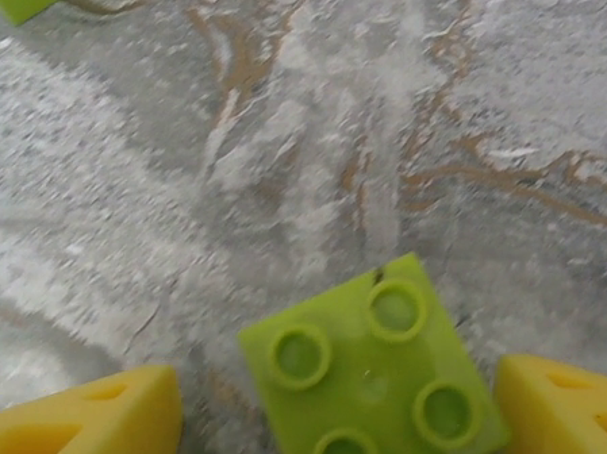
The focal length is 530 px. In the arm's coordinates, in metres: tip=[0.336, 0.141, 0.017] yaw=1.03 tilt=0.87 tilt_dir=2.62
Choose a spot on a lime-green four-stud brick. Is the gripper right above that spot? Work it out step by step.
Lime-green four-stud brick: pixel (368, 396)
Going straight down, the gripper lands at: (334, 386)
Gap right in the picture ≈ 0.006 m
Gap up in the picture ≈ -0.002 m
Picture right, in the arm's axes = (cos(yaw), sin(yaw)) = (cos(1.03), sin(1.03)) = (0.515, 0.857)
Picture up, in the arm's axes = (-sin(yaw), cos(yaw)) = (-0.857, 0.515)
Move = gap right × picture right + gap up × picture up = 0.006 × (0.515, 0.857) + (-0.002) × (-0.857, 0.515) = (0.005, 0.004) m
Target = tip + move = (0.336, 0.141) + (0.005, 0.004) = (0.341, 0.145) m
Length of the move = √(0.005² + 0.004²) = 0.006 m
Lined up (within 0.02 m)? 0.006 < 0.02, so yes
